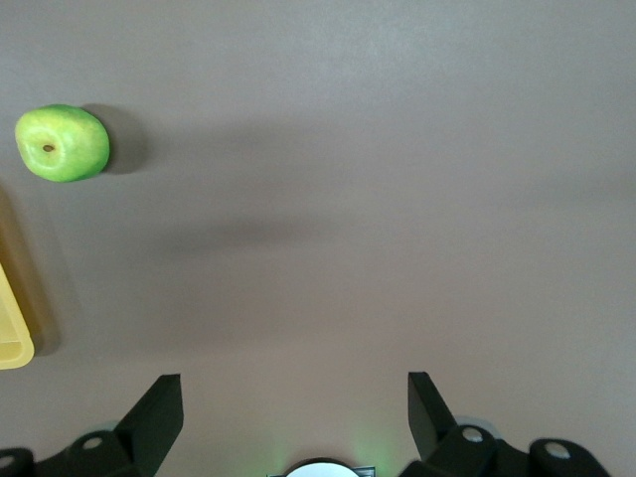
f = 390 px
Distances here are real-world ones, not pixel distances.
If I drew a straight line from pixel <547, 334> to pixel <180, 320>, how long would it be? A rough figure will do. around 536 mm
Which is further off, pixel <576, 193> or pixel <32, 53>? pixel <576, 193>
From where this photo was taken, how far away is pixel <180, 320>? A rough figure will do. around 536 mm
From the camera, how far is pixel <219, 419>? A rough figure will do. around 608 mm
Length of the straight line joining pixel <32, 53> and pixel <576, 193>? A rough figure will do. around 656 mm
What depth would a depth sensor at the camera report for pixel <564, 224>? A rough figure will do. around 504 mm
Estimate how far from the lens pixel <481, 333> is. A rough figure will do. around 564 mm
